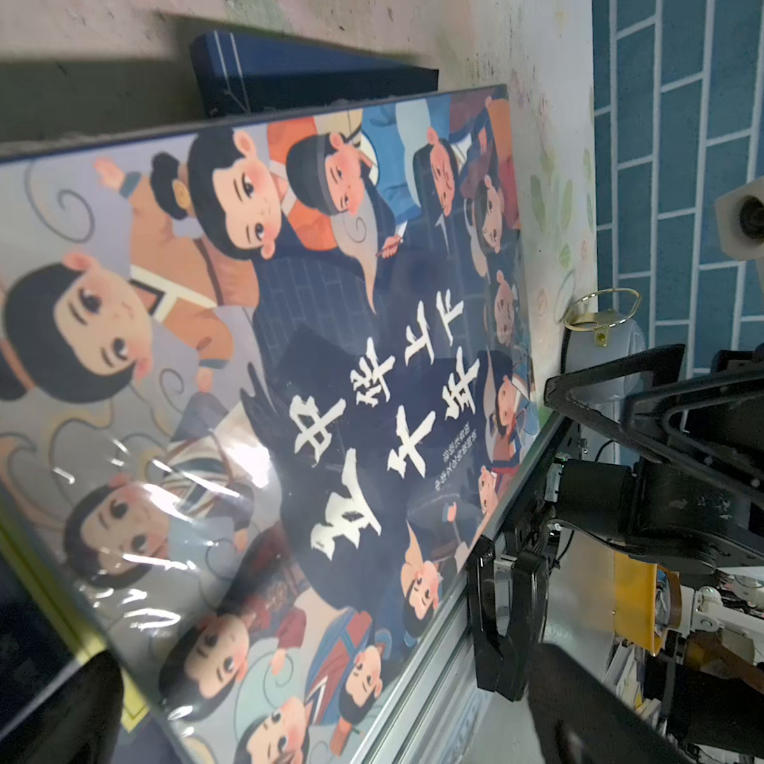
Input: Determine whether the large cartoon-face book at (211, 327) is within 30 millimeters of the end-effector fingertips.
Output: no
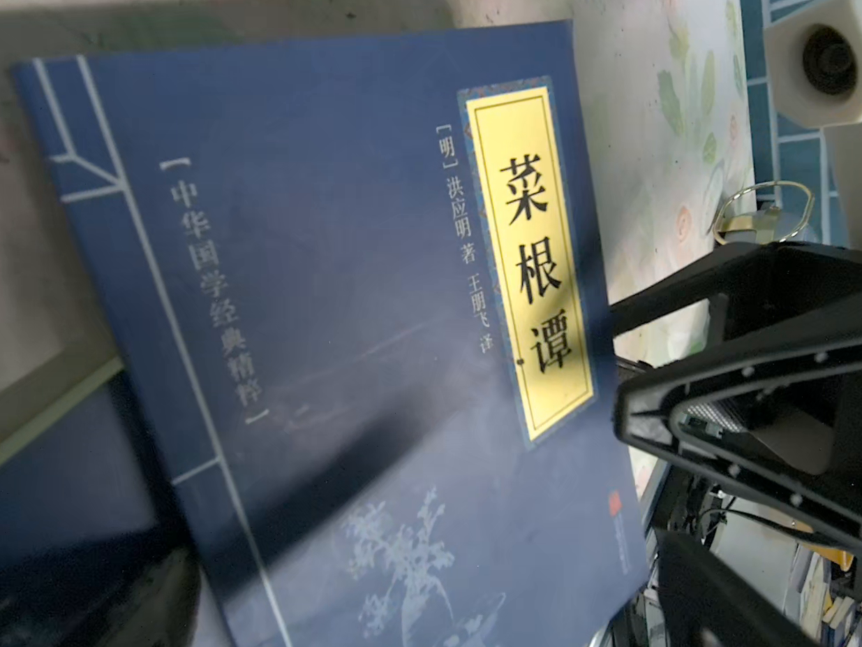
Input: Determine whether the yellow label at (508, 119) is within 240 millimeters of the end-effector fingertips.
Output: yes
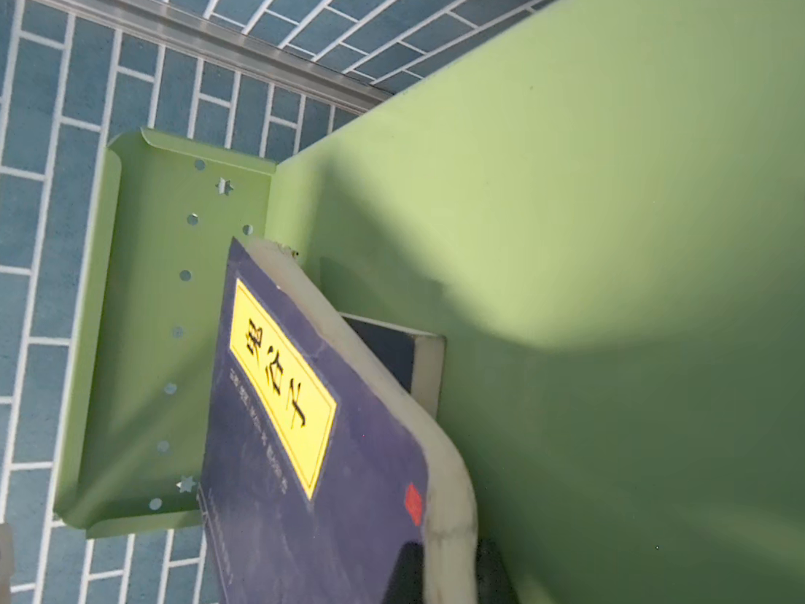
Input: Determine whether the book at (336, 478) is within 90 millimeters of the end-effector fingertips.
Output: yes
